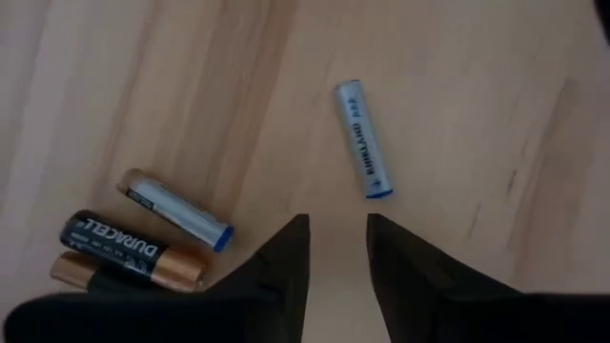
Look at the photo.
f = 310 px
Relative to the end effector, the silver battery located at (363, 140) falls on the right.
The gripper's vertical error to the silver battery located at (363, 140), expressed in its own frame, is 1.1 inches up.
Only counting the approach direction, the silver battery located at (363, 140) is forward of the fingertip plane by 0.7 inches.
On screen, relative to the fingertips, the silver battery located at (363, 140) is higher.
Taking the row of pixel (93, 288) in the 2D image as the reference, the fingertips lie above it.
